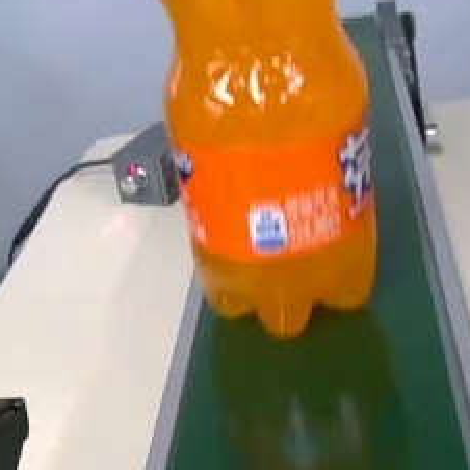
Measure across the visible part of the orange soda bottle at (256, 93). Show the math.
Real span ≈ 6.4 cm
Opposite edges: (165, 106), (367, 79)
Span in the image = √((367 − 165)² + (106 − 79)²) = 204 px
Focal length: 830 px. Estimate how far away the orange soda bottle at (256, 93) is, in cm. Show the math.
Depth = focal length × real span / span in the image = 830 × 6.4 / 204 = 26.0 cm
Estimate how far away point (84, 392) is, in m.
0.408
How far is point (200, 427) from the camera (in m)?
0.243
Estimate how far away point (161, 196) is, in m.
0.551
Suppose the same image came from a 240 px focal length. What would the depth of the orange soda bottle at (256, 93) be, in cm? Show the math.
Depth = focal length × real span / span in the image = 240 × 6.4 / 204 = 7.5 cm
